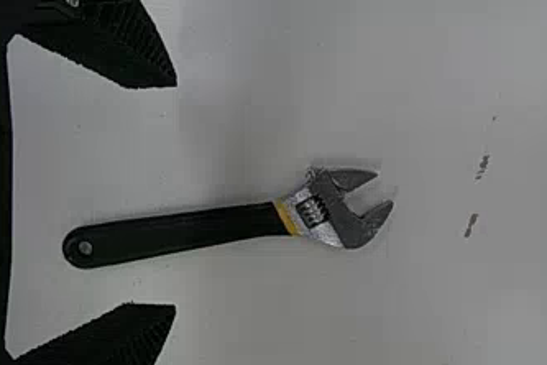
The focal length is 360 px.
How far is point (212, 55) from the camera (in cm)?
20.0
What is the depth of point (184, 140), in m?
0.206
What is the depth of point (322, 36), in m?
0.202
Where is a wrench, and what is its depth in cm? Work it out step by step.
Location: (311, 214)
Edges: (81, 227), (394, 204)
Size in the image = sqrt((394 - 81)**2 + (227 - 204)**2) = 314 px
True size ~ 18.2 cm
Depth = focal length * true size / size in the image = 360 * 18.2 / 314 = 20.9 cm
